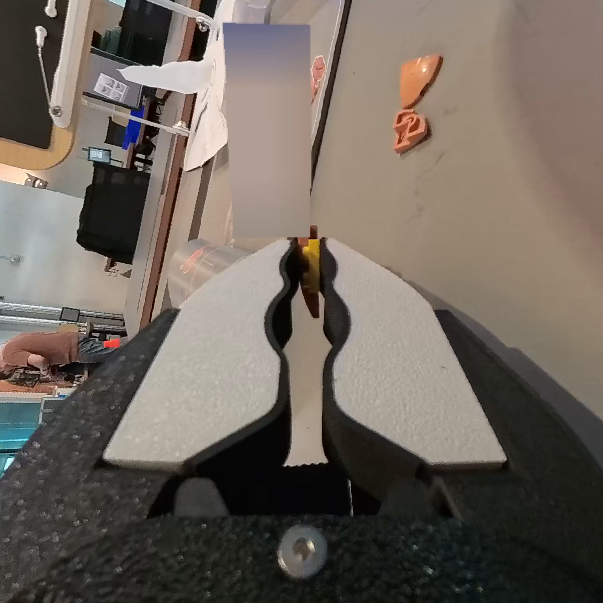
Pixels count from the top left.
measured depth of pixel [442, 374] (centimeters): 8
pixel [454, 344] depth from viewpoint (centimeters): 9
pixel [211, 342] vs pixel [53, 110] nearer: pixel [211, 342]
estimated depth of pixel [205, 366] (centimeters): 8
